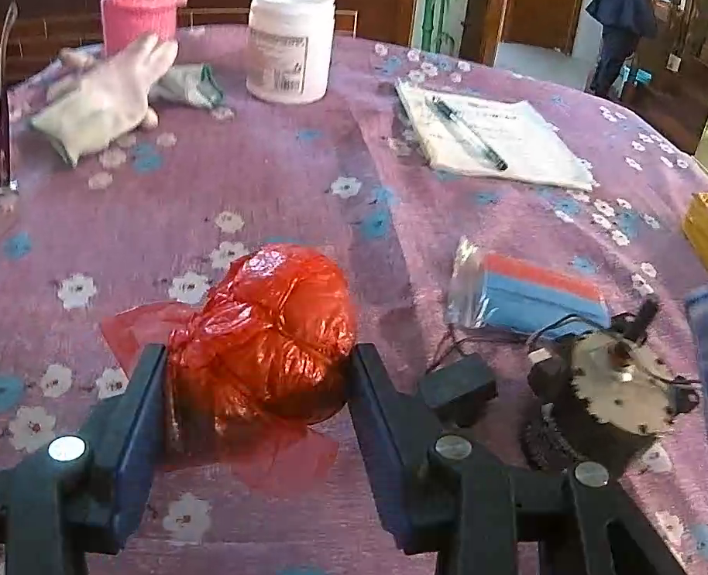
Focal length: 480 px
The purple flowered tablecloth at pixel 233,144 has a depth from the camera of 36.6 cm.
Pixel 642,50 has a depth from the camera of 273.5 cm.
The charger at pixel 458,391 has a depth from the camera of 20.0 cm.
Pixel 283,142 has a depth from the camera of 37.9 cm.
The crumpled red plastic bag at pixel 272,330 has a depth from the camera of 10.6 cm.
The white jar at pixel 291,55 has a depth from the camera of 40.6 cm.
